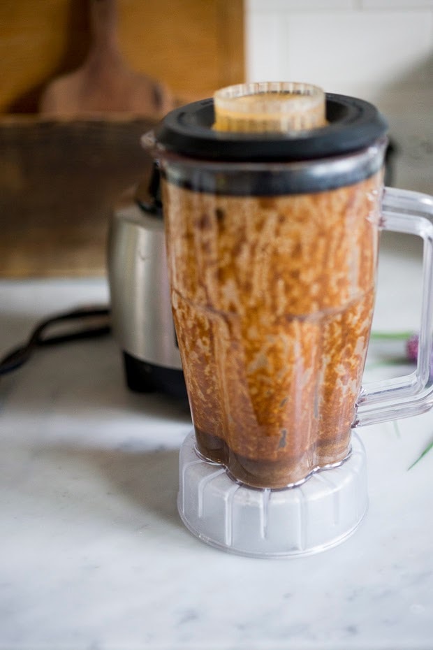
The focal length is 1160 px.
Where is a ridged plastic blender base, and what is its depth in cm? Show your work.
Location: (272, 508)
Endpoints: (177, 504), (366, 508)
Span in pixels = sqrt((366 - 177)^2 + (508 - 504)^2) = 189 px
Physical span: about 12.9 cm
Distance = focal length * physical span / span in pixels = 1160 * 12.9 / 189 = 79.2 cm
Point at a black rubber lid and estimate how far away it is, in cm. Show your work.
Location: (272, 147)
Endpoints: (157, 139), (385, 128)
Span in pixels = sqrt((385 - 157)^2 + (139 - 128)^2) = 228 px
Physical span: about 13.5 cm
Distance = focal length * physical span / span in pixels = 1160 * 13.5 / 228 = 68.7 cm
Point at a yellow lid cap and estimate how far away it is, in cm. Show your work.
Location: (269, 107)
Endpoints: (215, 109), (324, 106)
Span in pixels = sqrt((324 - 215)^2 + (109 - 106)^2) = 109 px
Physical span: about 6.7 cm
Distance = focal length * physical span / span in pixels = 1160 * 6.7 / 109 = 71.3 cm
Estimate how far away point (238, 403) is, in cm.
76.4
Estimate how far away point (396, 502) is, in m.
0.846
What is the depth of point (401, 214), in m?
0.745
